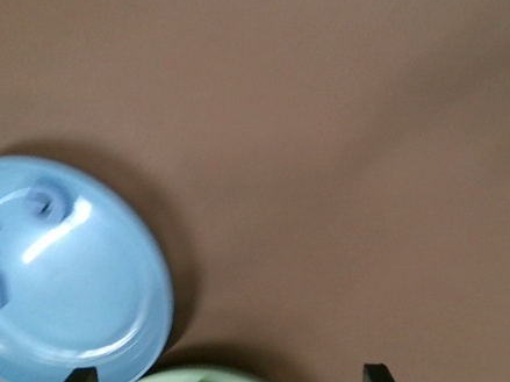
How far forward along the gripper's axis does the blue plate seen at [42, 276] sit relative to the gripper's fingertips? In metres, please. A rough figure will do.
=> 0.19
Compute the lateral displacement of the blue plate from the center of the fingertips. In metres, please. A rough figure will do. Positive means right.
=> -0.16
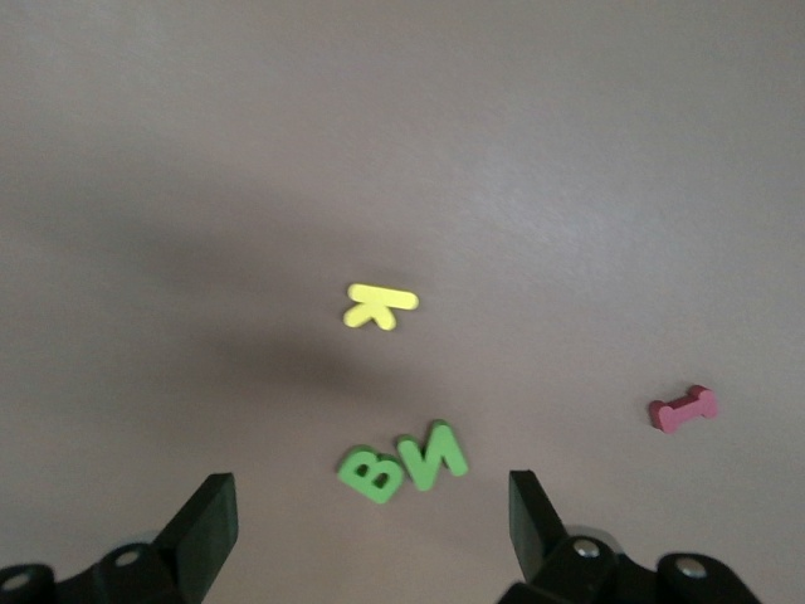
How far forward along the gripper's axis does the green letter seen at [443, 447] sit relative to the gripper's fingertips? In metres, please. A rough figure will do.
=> 0.09
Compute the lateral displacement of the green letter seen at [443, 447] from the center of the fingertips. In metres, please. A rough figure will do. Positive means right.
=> +0.03
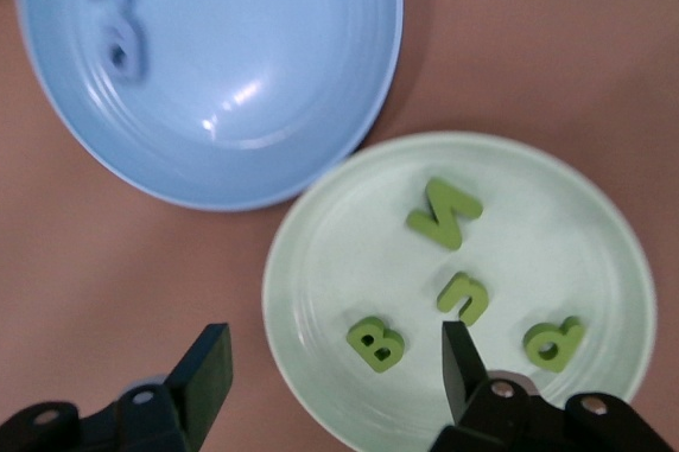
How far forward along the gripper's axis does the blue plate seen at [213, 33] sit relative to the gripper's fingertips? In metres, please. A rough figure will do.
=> 0.09
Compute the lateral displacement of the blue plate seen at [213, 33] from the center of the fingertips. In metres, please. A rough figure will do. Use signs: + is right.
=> -0.07
